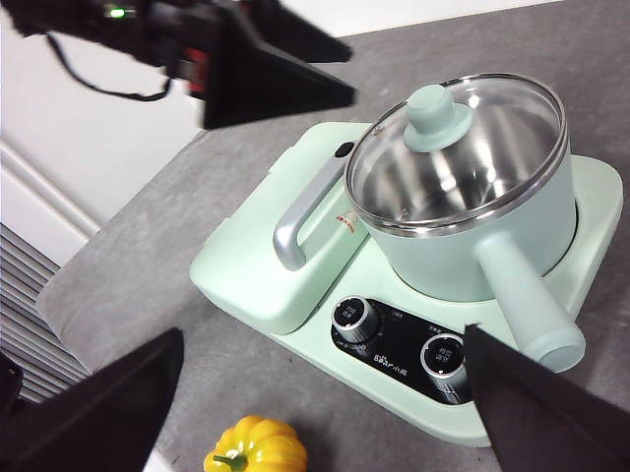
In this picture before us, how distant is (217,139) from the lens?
2.938ft

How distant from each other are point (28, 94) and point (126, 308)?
2.289ft

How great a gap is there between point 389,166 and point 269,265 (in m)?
0.15

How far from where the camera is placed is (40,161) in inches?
42.68

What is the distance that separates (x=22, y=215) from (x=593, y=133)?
3.950 feet

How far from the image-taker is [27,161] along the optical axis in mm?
1067

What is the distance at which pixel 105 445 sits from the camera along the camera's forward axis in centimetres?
8.7

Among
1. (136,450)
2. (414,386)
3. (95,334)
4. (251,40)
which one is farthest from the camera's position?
(95,334)

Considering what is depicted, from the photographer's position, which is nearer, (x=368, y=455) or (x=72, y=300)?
(x=368, y=455)

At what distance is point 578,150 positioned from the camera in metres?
0.45

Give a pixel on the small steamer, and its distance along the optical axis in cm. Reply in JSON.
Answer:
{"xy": [491, 236], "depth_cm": 27.4}

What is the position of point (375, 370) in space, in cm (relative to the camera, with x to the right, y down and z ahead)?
(3.9, 10.1, 33.1)

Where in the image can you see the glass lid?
(458, 147)

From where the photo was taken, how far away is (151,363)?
102 mm

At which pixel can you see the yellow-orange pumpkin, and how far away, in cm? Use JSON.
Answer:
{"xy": [254, 448], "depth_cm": 33.7}

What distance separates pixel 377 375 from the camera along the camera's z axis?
1.076ft

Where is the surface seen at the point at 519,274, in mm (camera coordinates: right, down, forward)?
(110, 23, 251)

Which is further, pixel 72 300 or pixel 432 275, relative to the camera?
pixel 72 300

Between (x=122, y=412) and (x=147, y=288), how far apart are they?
60.1 centimetres

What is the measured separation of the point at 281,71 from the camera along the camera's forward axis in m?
0.26
